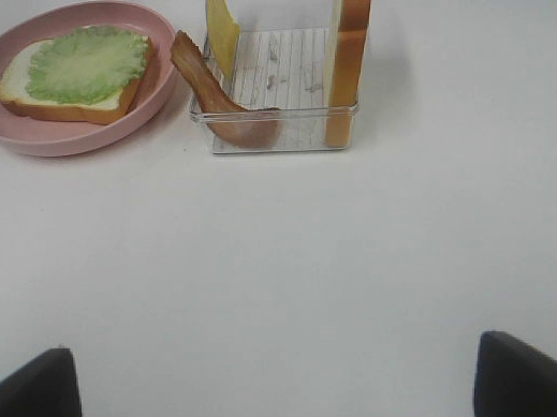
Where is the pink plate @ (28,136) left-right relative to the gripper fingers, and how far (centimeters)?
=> For the pink plate @ (28,136): 20.8 cm left.
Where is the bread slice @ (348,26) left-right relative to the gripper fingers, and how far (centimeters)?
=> For the bread slice @ (348,26): 5.8 cm right.
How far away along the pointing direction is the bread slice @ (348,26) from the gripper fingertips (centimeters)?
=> 28.0 cm ahead.
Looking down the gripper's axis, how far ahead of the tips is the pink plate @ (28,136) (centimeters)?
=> 39.0 cm in the pointing direction.
